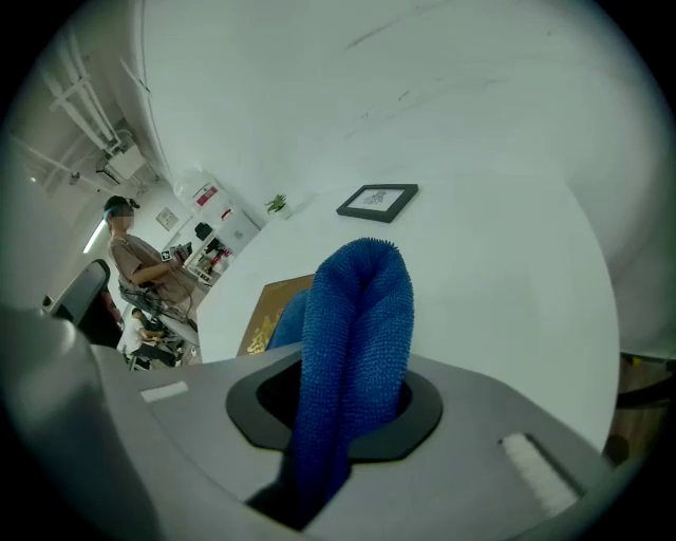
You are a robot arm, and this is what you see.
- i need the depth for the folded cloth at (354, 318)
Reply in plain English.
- 7.0 centimeters, roughly.
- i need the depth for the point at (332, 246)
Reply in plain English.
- 30.1 centimeters, roughly.
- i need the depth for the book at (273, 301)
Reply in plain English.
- 20.2 centimeters, roughly.
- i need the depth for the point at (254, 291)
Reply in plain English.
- 34.0 centimeters, roughly.
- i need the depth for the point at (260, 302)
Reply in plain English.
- 21.5 centimeters, roughly.
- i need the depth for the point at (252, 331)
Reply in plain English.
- 18.3 centimeters, roughly.
